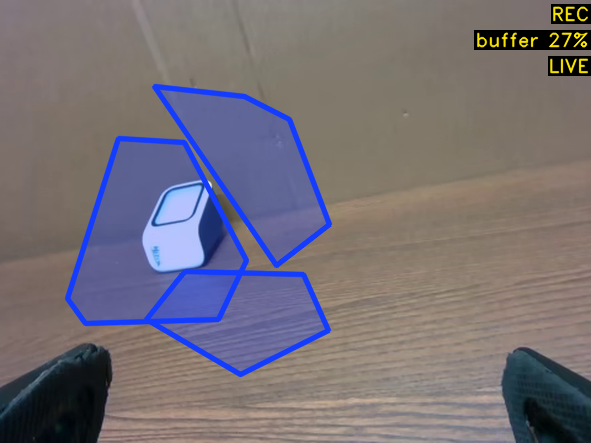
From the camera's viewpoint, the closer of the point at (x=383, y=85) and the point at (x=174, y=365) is the point at (x=174, y=365).
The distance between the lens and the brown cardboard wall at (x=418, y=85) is 55.0 cm.
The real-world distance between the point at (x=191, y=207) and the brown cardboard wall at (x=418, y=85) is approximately 36.6 cm.
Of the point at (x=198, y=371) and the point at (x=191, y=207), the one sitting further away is the point at (x=191, y=207).
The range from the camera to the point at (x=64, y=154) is 71.9 cm.
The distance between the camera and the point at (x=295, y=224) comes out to 61.8 cm.
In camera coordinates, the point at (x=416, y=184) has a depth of 61.7 cm.
